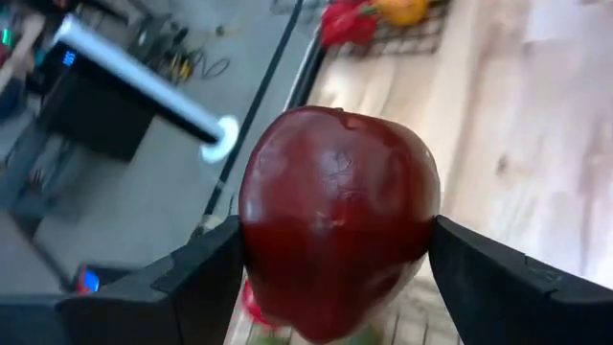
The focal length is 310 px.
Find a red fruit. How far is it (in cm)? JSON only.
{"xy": [341, 187], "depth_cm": 8.5}
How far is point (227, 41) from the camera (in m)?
2.375
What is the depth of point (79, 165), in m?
2.846
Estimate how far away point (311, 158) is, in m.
0.089
